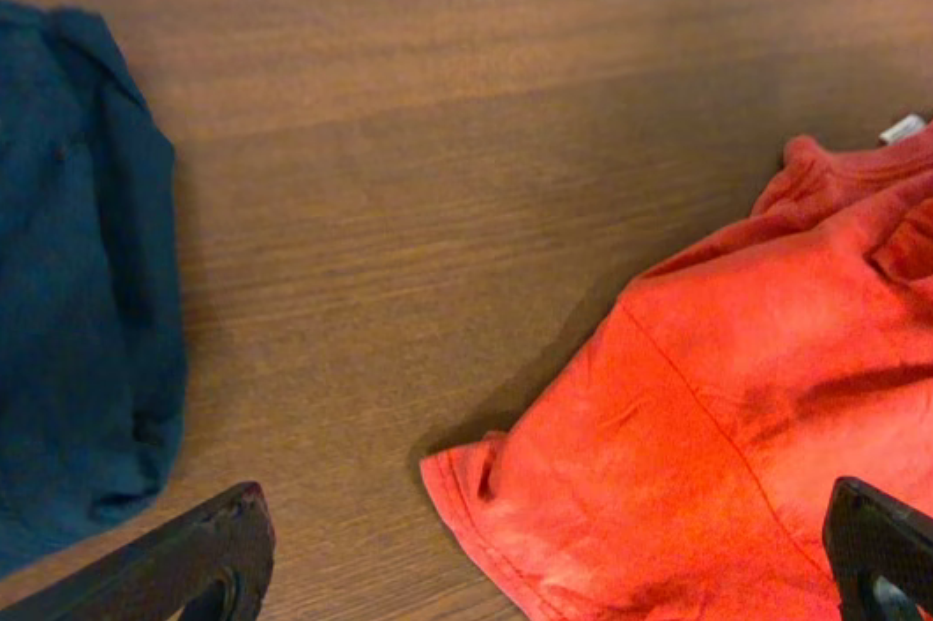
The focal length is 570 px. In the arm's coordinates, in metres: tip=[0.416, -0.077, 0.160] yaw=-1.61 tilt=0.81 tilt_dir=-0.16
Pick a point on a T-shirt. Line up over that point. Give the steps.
T-shirt: at (870, 340)
Going straight down, the gripper lands at: (503, 514)
Gap right in the image ~ 0.187 m
Gap up in the image ~ 0.086 m
Image right, in the arm's axes = (cos(yaw), sin(yaw)) = (cos(-1.61), sin(-1.61)) = (-0.039, -0.999)
Image up, in the arm's axes = (-sin(yaw), cos(yaw)) = (0.999, -0.039)
Move = gap right * image right + gap up * image up = 0.187 * (-0.039, -0.999) + 0.086 * (0.999, -0.039) = (0.079, -0.190) m
New position = tip + move = (0.416, -0.077) + (0.079, -0.190) = (0.495, -0.267) m
Length of the move = sqrt(0.079**2 + (-0.190)**2) = 0.206 m
Lined up already (within 0.02 m)? 0.206 >= 0.02, so no
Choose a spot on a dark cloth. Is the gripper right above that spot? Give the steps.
Dark cloth: at (87, 363)
Going straight down, the gripper lands at: (503, 514)
Gap right in the image ~ -0.161 m
Gap up in the image ~ 0.051 m
Image right, in the arm's axes = (cos(yaw), sin(yaw)) = (cos(-1.61), sin(-1.61)) = (-0.039, -0.999)
Image up, in the arm's axes = (-sin(yaw), cos(yaw)) = (0.999, -0.039)
Move = gap right * image right + gap up * image up = -0.161 * (-0.039, -0.999) + 0.051 * (0.999, -0.039) = (0.057, 0.159) m
New position = tip + move = (0.416, -0.077) + (0.057, 0.159) = (0.473, 0.082) m
Length of the move = sqrt(0.057**2 + 0.159**2) = 0.169 m
Lined up (within 0.02 m)? 0.169 >= 0.02, so no
